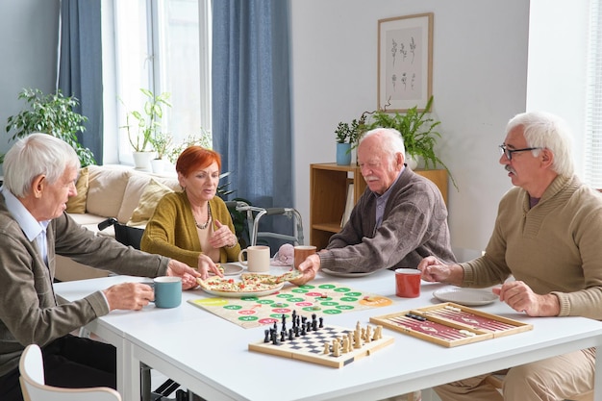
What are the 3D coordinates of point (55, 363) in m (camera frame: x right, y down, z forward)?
(-0.78, 0.51, 2.39)

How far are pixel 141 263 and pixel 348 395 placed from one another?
1.20m

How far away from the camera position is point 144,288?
2.24 m

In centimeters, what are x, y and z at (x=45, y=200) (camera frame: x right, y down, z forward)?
(-75, 0, 222)

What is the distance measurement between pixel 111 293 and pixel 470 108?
244 cm

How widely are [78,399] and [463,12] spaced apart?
3165mm

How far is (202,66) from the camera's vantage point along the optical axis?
614 centimetres

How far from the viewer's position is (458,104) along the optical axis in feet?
13.4

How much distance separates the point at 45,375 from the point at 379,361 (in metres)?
1.14

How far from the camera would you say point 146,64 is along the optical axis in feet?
23.6

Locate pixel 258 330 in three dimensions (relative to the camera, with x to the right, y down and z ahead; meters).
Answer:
(-0.12, 0.35, 2.05)

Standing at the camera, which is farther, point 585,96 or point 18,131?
point 18,131

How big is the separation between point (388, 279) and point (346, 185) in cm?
199

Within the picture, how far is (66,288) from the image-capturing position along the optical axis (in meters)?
2.55

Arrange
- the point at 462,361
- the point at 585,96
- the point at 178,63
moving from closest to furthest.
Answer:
1. the point at 462,361
2. the point at 585,96
3. the point at 178,63

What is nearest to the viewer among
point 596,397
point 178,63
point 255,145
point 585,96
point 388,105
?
point 596,397

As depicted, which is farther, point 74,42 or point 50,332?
point 74,42

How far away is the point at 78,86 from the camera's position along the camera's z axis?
7680mm

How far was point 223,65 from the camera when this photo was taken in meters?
5.56

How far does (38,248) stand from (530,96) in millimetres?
2502

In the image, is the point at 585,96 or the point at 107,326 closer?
the point at 107,326

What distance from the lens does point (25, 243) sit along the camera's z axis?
2.15m

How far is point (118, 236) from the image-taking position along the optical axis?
13.6 ft
